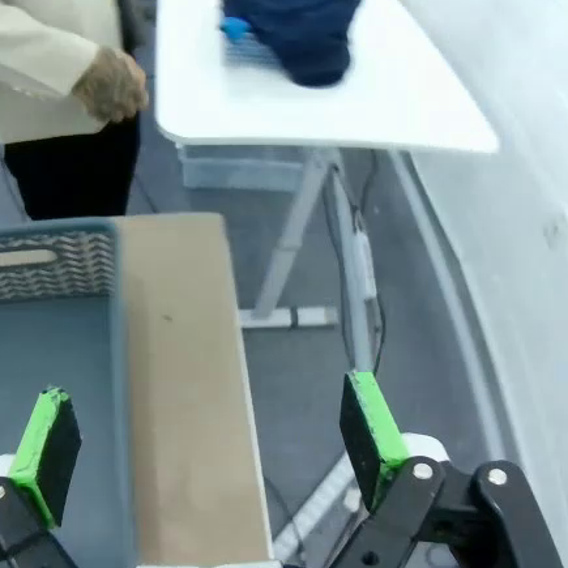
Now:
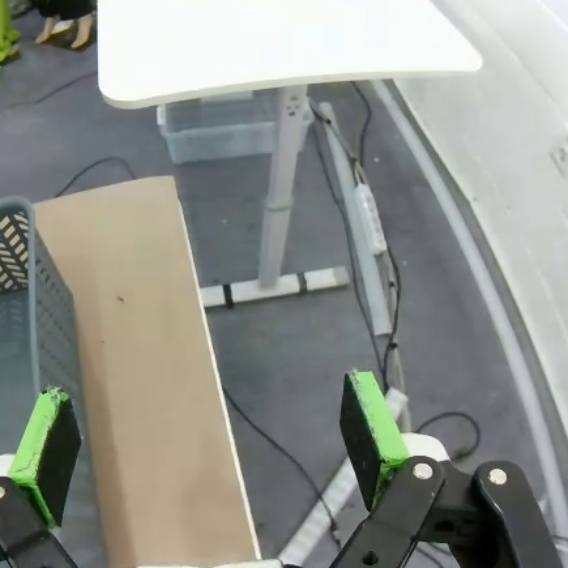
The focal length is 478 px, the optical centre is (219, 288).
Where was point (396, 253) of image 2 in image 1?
[384, 301]
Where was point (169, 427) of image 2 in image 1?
[204, 436]
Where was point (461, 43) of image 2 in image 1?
[480, 123]
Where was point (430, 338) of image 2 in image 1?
[407, 384]
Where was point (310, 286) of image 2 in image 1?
[300, 322]
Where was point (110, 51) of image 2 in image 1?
[167, 83]
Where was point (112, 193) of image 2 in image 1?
[165, 221]
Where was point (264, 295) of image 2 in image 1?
[257, 325]
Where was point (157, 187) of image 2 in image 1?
[208, 222]
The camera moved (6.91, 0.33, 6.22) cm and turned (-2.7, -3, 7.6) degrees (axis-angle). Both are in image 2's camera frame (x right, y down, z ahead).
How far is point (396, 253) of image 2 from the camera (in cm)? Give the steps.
Same point in image 1: (384, 301)
Lens distortion: too large to triangulate
Depth by eye ≈ 147.7 cm
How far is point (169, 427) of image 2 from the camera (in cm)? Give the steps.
Same point in image 1: (204, 436)
Lens distortion: small
With the camera's turn undone = (204, 436) rotated by (2.7, 3, -7.6) degrees = (247, 411)
Shift in x = 247 − 169 = 78 px
Pixels from centre = 247 − 219 = 28 px
Depth = (focal length × move right − pixels from centre × move ahead) / shift = (478 × 6.91 − 28 × 6.22) / 78 = (3302.98 − 174.16) / 78 = 3128.82 / 78 = 40.1 cm
